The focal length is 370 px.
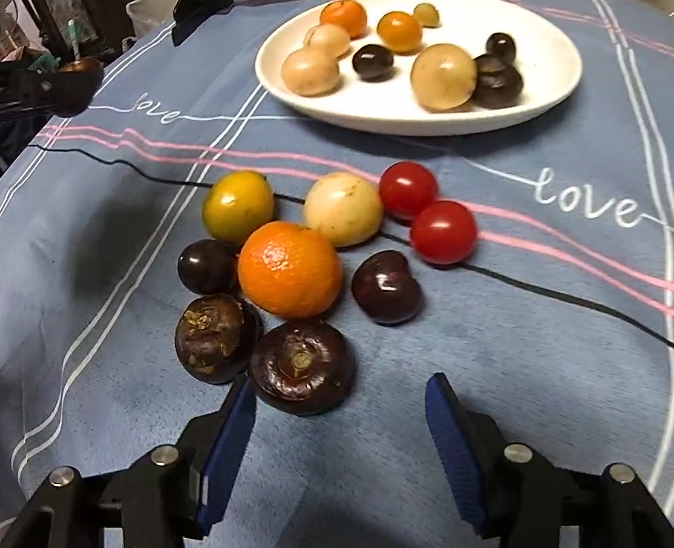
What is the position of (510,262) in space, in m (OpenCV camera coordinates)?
(0.083, -0.006, 0.165)

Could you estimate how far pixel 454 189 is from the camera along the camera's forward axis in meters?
0.19

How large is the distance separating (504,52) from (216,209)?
240mm

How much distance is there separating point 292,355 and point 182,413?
2.59 inches

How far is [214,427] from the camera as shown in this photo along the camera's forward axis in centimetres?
8.7

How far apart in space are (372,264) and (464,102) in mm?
130

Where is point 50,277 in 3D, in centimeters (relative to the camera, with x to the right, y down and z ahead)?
(-22.5, 0.0, 22.9)

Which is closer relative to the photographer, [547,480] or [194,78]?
[547,480]

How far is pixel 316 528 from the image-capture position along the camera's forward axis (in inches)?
4.75

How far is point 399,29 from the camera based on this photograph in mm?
250

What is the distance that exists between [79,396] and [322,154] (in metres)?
0.21

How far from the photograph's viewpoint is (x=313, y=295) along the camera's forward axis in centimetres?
15.0

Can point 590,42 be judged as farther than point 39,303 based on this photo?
Yes

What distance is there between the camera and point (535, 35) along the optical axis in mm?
241

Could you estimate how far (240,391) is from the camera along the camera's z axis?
0.340 ft

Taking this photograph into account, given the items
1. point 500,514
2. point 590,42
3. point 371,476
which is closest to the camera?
point 500,514

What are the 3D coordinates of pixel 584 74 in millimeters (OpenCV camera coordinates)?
(201, -166, 221)

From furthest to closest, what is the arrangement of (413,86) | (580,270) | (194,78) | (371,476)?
1. (194,78)
2. (413,86)
3. (580,270)
4. (371,476)

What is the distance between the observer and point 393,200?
0.18 meters

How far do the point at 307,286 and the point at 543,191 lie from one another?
0.14 meters

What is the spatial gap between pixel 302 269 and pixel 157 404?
102 mm

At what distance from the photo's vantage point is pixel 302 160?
9.07 inches

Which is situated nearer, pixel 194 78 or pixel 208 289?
pixel 208 289
